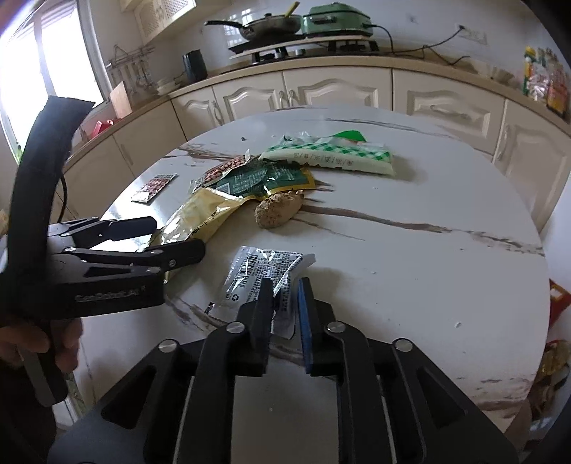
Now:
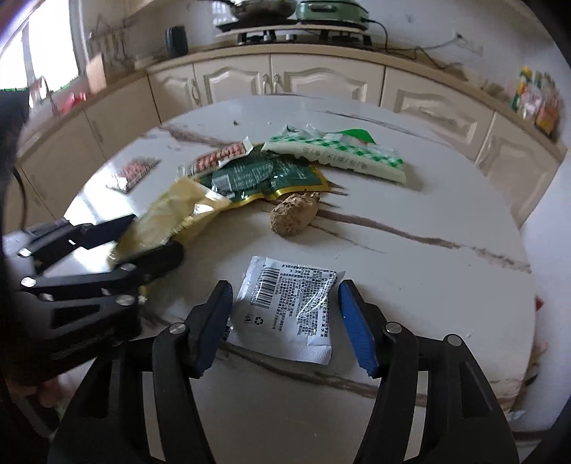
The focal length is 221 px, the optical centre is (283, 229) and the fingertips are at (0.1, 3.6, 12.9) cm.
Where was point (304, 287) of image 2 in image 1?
[275, 268]
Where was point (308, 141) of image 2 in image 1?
[299, 147]
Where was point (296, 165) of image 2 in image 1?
[289, 169]
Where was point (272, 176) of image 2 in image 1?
[265, 180]
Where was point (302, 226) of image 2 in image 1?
[283, 219]
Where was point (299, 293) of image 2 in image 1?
[271, 274]
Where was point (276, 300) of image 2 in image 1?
[252, 281]
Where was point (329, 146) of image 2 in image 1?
[317, 148]
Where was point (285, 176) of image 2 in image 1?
[276, 179]
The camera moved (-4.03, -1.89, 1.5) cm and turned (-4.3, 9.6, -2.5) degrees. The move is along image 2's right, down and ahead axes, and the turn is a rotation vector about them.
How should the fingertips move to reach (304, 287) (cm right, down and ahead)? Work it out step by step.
In image 1: (275, 268)
Lens distortion: small
With the camera's turn undone = (275, 268) rotated by (4.3, -9.6, 2.5) degrees = (236, 250)
Disparity in x = 236 − 304 = -68 px
Pixels from centre = 236 − 283 = -47 px
Depth = (focal length × move right − pixels from centre × move ahead) ÷ disparity = (221 × (-4.03) − (-47) × 1.5) ÷ (-68) = (-890.63 − (-70.5)) ÷ (-68) = -820.13 ÷ (-68) = 12.1 cm
Right of the camera = (x − centre x) × depth ÷ focal length = (304 − 283) × 12.1 ÷ 221 = 1.1 cm
Down from the camera = (y − centre y) × depth ÷ focal length = (287 − 229) × 12.1 ÷ 221 = 3.2 cm
From the fingertips = (right, down, depth) − fingertips = (1.1, 3.2, 12.1) − (0.1, 3.6, 12.9) = (1.0, -0.4, -0.8) cm
If I closed now, would that point be between the fingertips? yes
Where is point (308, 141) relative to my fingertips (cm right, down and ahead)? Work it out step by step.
In image 1: (299, 147)
Lens distortion: small
With the camera's turn undone = (299, 147) rotated by (4.3, -9.6, 2.5) degrees = (266, 127)
Disparity in x = 266 − 308 = -42 px
Pixels from centre = 266 − 283 = -17 px
Depth = (focal length × move right − pixels from centre × move ahead) ÷ disparity = (221 × (-4.03) − (-17) × 1.5) ÷ (-42) = (-890.63 − (-25.5)) ÷ (-42) = -865.13 ÷ (-42) = 20.6 cm
Right of the camera ≈ 2.5 cm
Down from the camera ≈ -8.7 cm
From the fingertips = (right, down, depth) − fingertips = (2.5, -8.7, 20.6) − (0.1, 3.6, 12.9) = (2.4, -12.3, 7.7) cm
If I closed now, would that point be between the fingertips? no
